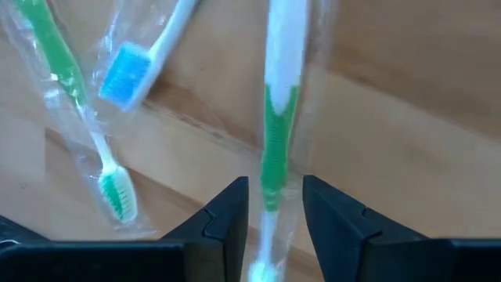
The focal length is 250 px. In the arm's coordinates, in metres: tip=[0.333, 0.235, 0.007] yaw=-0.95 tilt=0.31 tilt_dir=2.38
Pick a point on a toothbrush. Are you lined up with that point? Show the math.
Toothbrush: pixel (135, 70)
Spot straight below the gripper: (283, 177)
Error right in the picture ≈ -0.064 m
Error up in the picture ≈ 0.045 m
Picture right, in the arm's axes = (cos(yaw), sin(yaw)) = (cos(-0.95), sin(-0.95)) = (0.582, -0.813)
Picture up, in the arm's axes = (-sin(yaw), cos(yaw)) = (0.813, 0.582)
Move = error right × picture right + error up × picture up = -0.064 × (0.582, -0.813) + 0.045 × (0.813, 0.582) = (-0.001, 0.078) m
New position = tip + move = (0.333, 0.235) + (-0.001, 0.078) = (0.332, 0.313) m
Length of the move = √((-0.001)² + 0.078²) = 0.078 m
Lined up (within 0.02 m)? 0.078 ≥ 0.02, so no
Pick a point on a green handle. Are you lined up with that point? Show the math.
Green handle: pixel (34, 12)
Spot straight below the gripper: (283, 177)
Error right in the picture ≈ -0.120 m
Error up in the picture ≈ 0.067 m
Picture right, in the arm's axes = (cos(yaw), sin(yaw)) = (cos(-0.95), sin(-0.95)) = (0.582, -0.813)
Picture up, in the arm's axes = (-sin(yaw), cos(yaw)) = (0.813, 0.582)
Move = error right × picture right + error up × picture up = -0.120 × (0.582, -0.813) + 0.067 × (0.813, 0.582) = (-0.015, 0.137) m
New position = tip + move = (0.333, 0.235) + (-0.015, 0.137) = (0.318, 0.372) m
Length of the move = √((-0.015)² + 0.137²) = 0.138 m
Lined up (within 0.02 m)? 0.138 ≥ 0.02, so no
